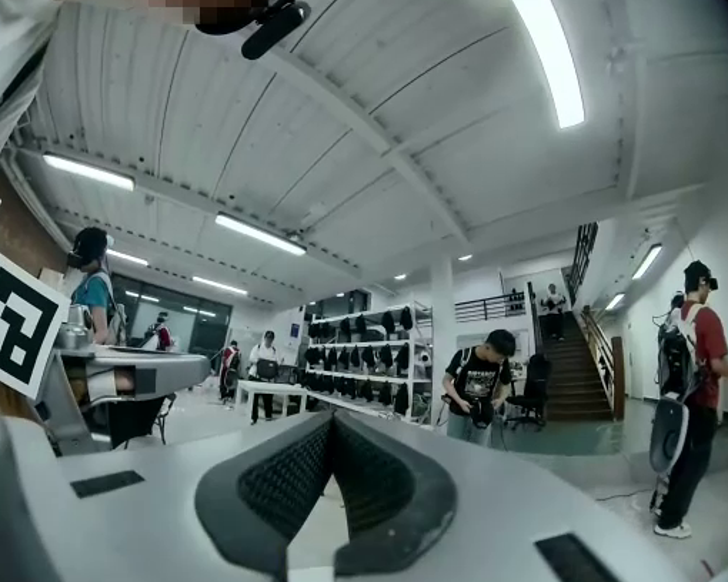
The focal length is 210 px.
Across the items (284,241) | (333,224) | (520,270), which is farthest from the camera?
(520,270)

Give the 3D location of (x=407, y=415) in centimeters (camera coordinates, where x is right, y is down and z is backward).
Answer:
(47.7, 128.0, -203.5)

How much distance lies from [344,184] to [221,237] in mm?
2221

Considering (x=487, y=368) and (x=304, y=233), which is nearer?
(x=487, y=368)

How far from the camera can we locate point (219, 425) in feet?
7.50

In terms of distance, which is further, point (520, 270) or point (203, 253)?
point (520, 270)

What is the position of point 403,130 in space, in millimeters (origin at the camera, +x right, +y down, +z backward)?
(344, -1285, -1532)

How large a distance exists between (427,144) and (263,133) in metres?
1.38

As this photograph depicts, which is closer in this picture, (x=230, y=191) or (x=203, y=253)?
(x=230, y=191)

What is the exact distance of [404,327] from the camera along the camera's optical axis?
2309 mm

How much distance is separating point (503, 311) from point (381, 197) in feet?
16.38

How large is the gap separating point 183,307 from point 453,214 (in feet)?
17.64

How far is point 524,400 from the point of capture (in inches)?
105.91

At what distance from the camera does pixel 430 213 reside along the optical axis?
2462 mm

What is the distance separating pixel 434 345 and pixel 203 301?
4.80 m

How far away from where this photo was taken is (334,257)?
345.5 centimetres

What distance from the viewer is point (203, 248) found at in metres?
3.22

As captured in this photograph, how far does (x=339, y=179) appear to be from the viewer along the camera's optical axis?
2028 millimetres

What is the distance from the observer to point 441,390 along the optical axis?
7.392 feet

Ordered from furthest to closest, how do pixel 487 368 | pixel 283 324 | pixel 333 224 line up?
1. pixel 283 324
2. pixel 333 224
3. pixel 487 368

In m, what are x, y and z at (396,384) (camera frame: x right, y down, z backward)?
(0.374, 1.034, -2.286)

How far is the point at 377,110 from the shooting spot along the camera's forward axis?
137.6 cm

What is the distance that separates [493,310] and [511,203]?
423.1 centimetres
